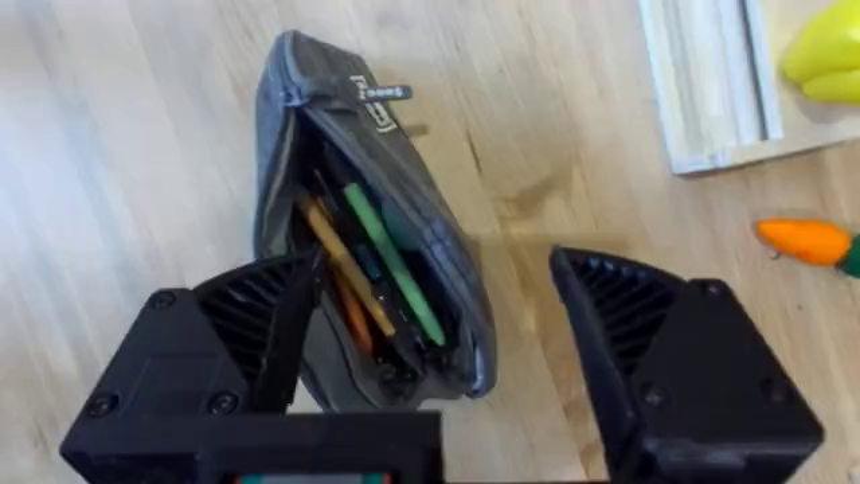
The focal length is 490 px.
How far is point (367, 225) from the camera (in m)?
0.29
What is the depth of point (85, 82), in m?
0.32
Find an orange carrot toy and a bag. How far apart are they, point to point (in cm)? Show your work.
Orange carrot toy: pixel (806, 242), depth ≈ 31.3 cm
Bag: pixel (336, 202), depth ≈ 29.0 cm
Offset across the image ≈ 29.6 cm
Depth offset = 31.3 - 29.0 = 2.3 cm
Total distance = √(offset across the image² + depth offset²) = √(29.6² + 2.3²) = 29.7 cm
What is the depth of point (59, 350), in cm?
32.7
